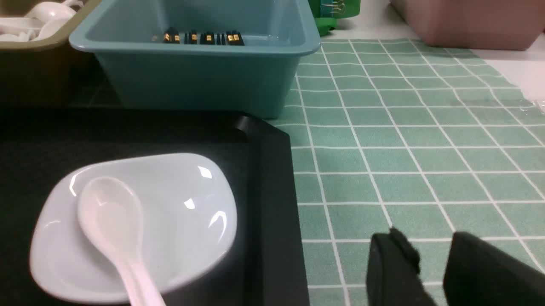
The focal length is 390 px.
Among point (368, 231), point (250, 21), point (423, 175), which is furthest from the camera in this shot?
point (250, 21)

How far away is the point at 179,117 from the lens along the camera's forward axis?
15.25 inches

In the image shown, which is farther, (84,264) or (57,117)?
(57,117)

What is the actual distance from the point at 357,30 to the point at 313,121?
302mm

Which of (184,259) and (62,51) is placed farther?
(62,51)

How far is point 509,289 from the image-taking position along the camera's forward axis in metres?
0.078

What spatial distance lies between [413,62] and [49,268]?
0.503 meters

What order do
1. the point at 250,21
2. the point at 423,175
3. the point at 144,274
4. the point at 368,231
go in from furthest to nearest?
1. the point at 250,21
2. the point at 423,175
3. the point at 368,231
4. the point at 144,274

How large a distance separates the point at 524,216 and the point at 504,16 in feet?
1.208

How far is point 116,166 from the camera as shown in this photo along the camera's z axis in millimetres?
287

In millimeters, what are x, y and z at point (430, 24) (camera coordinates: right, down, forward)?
(226, -205, 585)

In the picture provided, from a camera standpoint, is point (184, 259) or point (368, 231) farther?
point (368, 231)

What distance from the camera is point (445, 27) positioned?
1.892ft

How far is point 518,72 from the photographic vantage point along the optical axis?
1.764 ft

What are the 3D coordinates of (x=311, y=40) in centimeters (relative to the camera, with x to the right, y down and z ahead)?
(2.9, -11.2, 35.9)

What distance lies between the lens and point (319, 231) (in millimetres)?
295

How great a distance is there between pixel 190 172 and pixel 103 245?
2.98 inches

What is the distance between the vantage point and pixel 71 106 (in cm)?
41.5

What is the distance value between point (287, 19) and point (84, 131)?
0.280 meters

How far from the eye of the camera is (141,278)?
0.219m

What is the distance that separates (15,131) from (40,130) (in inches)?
0.90

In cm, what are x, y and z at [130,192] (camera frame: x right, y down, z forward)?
(-10.7, 2.3, 27.8)

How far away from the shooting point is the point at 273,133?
0.345 metres
